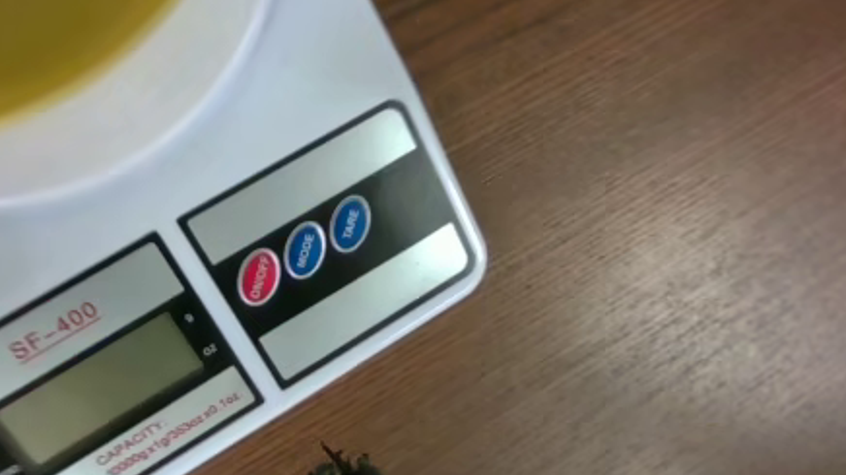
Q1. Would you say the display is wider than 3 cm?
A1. nope

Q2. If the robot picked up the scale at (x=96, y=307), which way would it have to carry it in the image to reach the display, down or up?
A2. down

